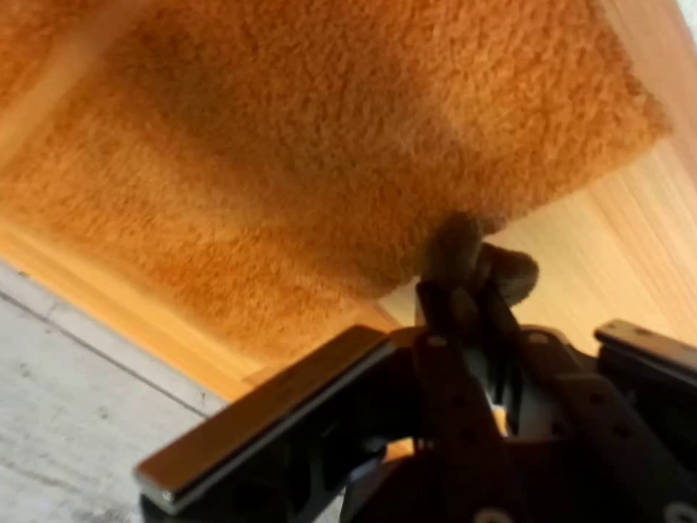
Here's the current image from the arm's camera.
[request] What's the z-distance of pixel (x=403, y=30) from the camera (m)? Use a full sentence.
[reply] The z-distance from the camera to pixel (x=403, y=30) is 0.145 metres.
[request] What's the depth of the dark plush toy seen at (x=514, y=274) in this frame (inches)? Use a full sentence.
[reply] The distance from the camera to the dark plush toy seen at (x=514, y=274) is 6.6 inches.
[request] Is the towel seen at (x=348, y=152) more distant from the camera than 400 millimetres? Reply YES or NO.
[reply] NO
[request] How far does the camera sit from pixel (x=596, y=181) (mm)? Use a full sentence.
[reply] Pixel (x=596, y=181) is at a depth of 175 millimetres.
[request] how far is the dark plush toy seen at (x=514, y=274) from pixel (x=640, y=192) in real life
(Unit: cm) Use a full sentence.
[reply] The dark plush toy seen at (x=514, y=274) lies at a distance from pixel (x=640, y=192) of about 5.6 centimetres.
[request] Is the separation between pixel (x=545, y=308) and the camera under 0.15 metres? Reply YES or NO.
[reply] NO
